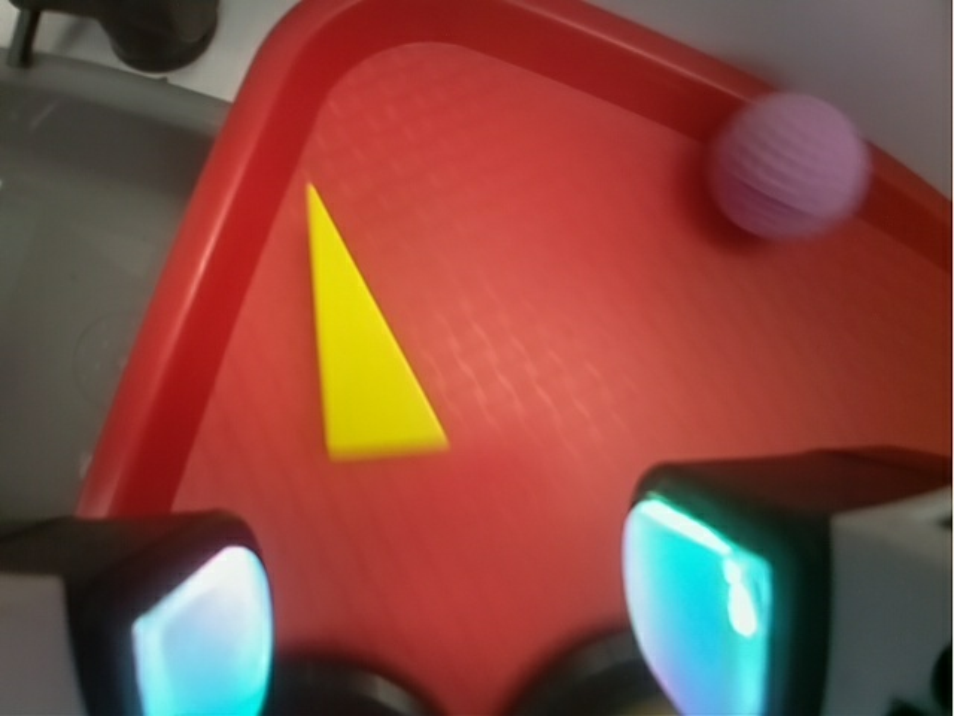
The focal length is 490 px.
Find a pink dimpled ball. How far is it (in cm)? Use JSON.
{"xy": [789, 166], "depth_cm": 12.2}
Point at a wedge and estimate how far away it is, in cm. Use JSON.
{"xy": [359, 360], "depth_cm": 10.5}
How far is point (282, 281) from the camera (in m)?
0.135
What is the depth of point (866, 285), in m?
0.156
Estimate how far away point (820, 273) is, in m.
0.154
